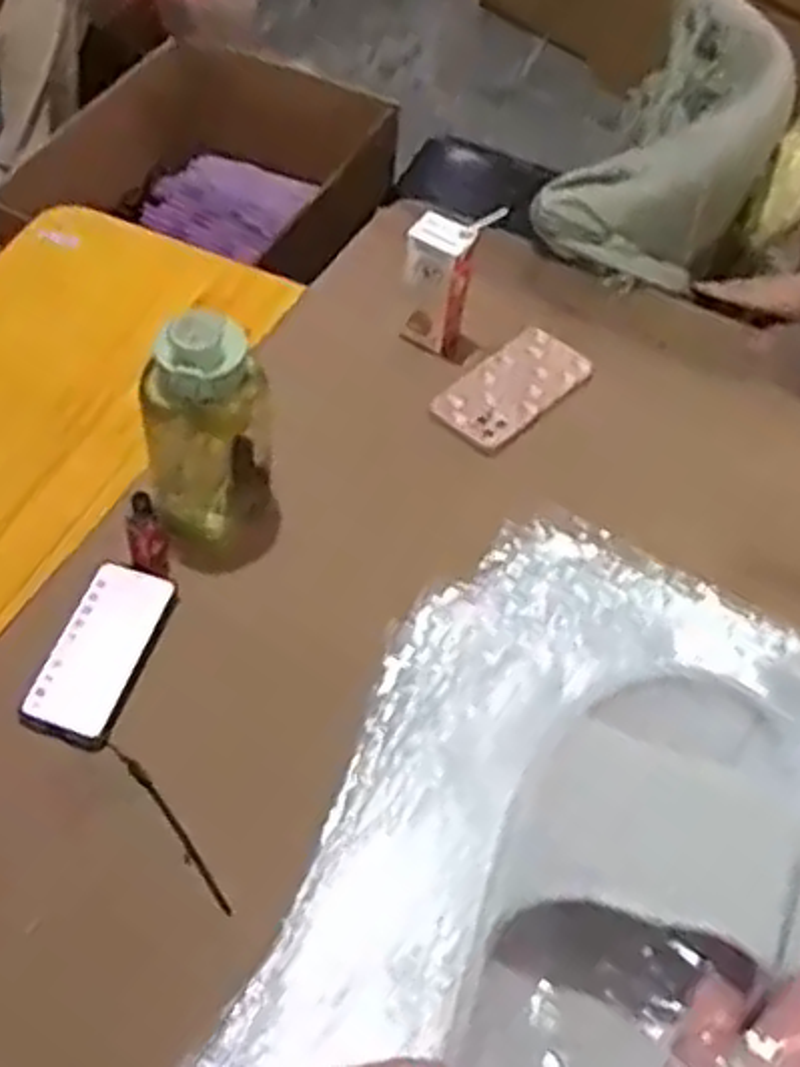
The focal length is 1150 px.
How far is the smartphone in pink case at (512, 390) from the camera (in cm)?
113.6
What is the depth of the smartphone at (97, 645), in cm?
95.0
